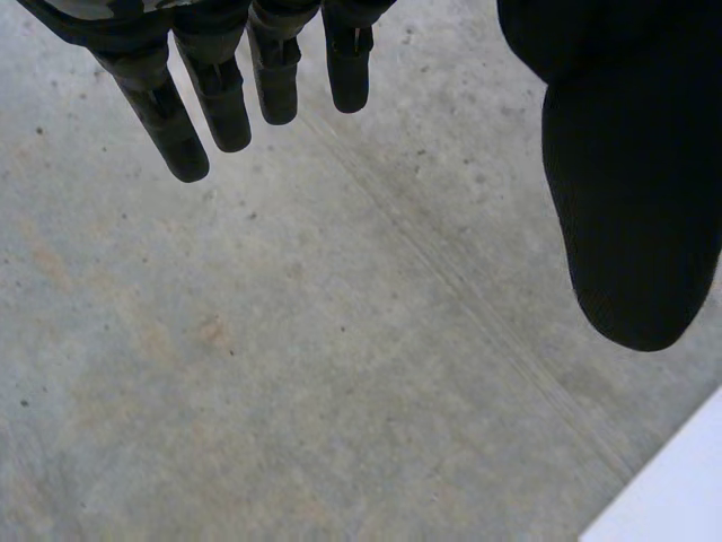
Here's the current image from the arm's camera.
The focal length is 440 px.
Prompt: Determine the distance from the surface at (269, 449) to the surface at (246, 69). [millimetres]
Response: ~464 millimetres

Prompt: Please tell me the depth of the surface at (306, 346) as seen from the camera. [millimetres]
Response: ~487 millimetres

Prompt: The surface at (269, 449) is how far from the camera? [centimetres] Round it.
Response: ~46 centimetres

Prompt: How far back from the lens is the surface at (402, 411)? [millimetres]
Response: ~473 millimetres

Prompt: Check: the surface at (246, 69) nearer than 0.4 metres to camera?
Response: No

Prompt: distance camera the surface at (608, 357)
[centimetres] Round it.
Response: ~50 centimetres

